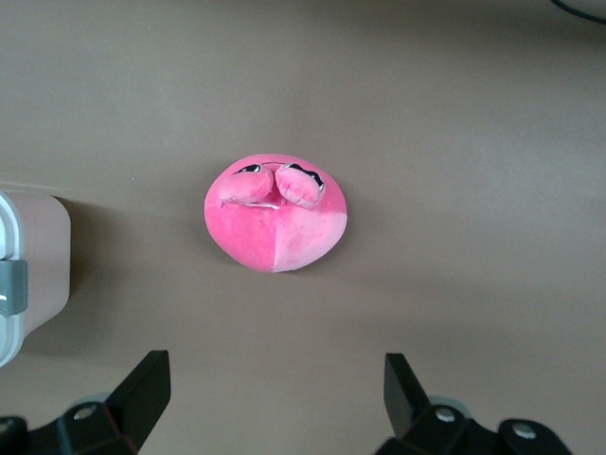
Q1. Need to move the gripper toward the toy at pixel [276, 213] — which way sideways should it go?
A1. Left

Q2. The clip at pixel [10, 287] doesn't move. Which way, right or left, does the toy at pixel [276, 213] need to travel in the image to reach it?
A2. Left

Q3. In the image, should the clip at pixel [10, 287] move up or down to reach the toy at pixel [276, 213]?
A3. Up

Q4. moving the gripper 0.2 metres forward: do the fingertips end up past the toy at pixel [276, 213]? Write 1 for yes and 0 for no.
A4. 0

